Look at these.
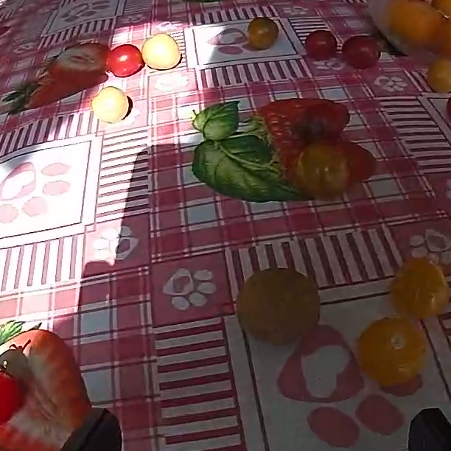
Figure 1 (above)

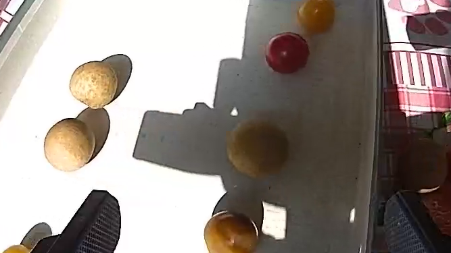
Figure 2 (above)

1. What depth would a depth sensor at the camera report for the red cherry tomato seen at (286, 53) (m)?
0.211 metres.
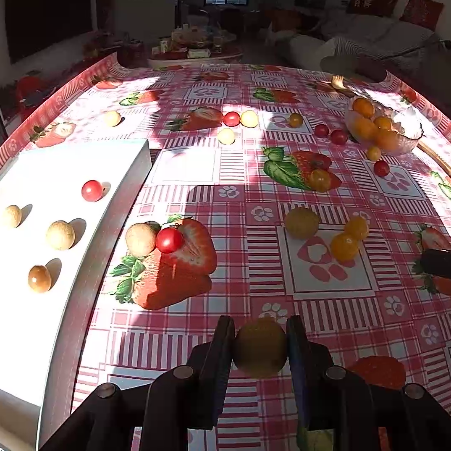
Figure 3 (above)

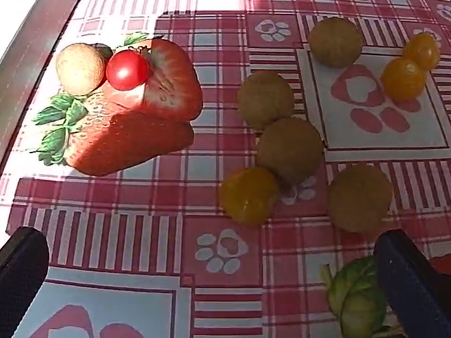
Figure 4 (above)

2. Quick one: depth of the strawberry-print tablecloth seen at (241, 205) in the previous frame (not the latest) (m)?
0.226 metres.
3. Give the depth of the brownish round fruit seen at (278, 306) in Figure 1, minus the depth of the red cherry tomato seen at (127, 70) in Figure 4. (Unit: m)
-0.037 metres.
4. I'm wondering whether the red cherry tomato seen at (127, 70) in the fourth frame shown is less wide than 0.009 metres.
Nope.
